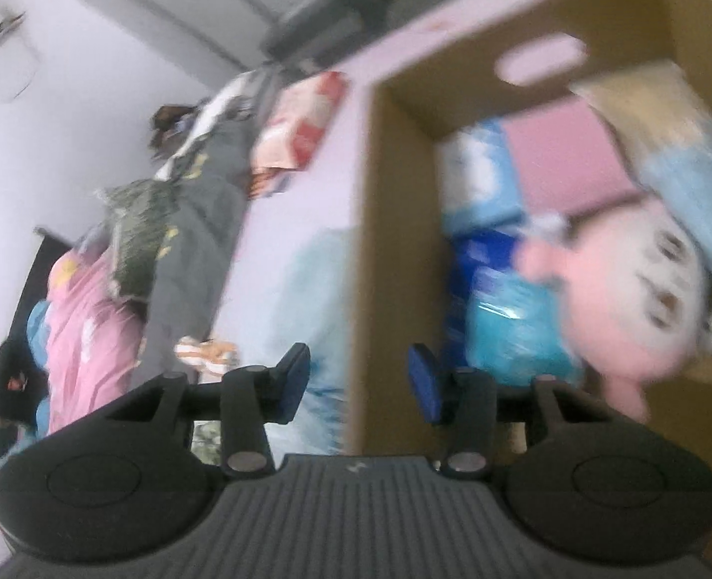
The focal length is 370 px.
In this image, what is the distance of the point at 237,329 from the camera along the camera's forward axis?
50.1cm

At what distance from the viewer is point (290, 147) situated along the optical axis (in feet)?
1.75

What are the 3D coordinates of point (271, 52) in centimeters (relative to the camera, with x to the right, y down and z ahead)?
(-48.2, -131.9, 174.7)

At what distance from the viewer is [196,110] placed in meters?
2.46

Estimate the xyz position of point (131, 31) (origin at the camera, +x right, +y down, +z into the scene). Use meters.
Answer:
(-1.651, -1.832, 1.843)

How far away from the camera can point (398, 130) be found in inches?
11.65

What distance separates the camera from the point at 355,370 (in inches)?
7.52

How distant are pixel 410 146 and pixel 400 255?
0.12 meters

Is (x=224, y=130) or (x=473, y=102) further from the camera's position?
(x=224, y=130)

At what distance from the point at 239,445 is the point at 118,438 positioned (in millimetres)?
25

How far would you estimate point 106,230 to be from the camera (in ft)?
3.04

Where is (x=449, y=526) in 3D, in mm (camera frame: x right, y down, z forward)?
(13, 35, 45)

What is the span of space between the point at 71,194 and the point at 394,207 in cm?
286.8

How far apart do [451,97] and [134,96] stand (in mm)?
3156

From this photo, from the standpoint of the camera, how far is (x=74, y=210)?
6.922ft

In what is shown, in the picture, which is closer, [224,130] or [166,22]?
[224,130]

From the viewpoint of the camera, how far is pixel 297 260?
280 mm

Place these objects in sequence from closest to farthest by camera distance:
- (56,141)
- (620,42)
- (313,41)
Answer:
(620,42), (313,41), (56,141)

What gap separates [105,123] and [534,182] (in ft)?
10.44

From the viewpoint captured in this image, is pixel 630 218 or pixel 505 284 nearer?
pixel 630 218

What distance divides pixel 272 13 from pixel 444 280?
263.7cm

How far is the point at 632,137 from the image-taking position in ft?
0.66

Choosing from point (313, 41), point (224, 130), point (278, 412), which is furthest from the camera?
point (313, 41)
